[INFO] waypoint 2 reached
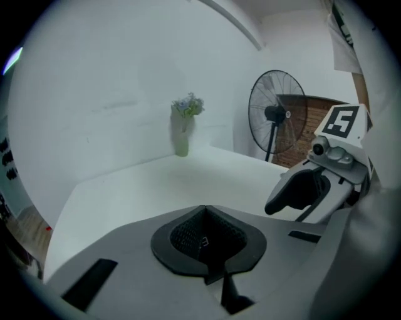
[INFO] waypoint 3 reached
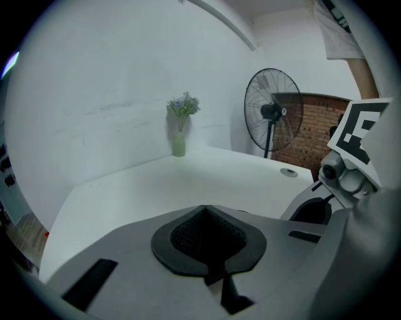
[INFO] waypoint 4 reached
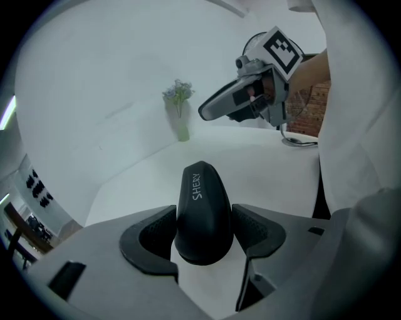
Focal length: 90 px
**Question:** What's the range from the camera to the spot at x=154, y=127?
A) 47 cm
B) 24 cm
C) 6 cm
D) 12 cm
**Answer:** A

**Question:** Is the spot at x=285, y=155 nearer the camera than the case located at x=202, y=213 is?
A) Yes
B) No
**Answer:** B

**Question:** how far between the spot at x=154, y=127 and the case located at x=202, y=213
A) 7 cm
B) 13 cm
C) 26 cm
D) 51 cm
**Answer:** D

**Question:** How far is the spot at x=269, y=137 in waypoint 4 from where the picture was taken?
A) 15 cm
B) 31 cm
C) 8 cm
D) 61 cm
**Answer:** B

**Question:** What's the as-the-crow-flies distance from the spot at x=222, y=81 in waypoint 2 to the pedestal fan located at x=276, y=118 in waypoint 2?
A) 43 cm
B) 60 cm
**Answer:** B

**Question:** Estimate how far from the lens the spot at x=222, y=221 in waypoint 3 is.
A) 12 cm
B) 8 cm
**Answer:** B

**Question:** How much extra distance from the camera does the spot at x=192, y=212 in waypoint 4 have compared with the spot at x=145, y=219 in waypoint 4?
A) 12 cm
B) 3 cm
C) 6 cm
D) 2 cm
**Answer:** B

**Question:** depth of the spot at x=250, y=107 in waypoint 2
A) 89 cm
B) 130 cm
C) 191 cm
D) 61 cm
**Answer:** D

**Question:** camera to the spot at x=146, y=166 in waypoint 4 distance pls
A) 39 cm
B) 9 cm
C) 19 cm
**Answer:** A

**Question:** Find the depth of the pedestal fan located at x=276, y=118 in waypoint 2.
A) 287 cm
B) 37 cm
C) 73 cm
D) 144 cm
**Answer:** C

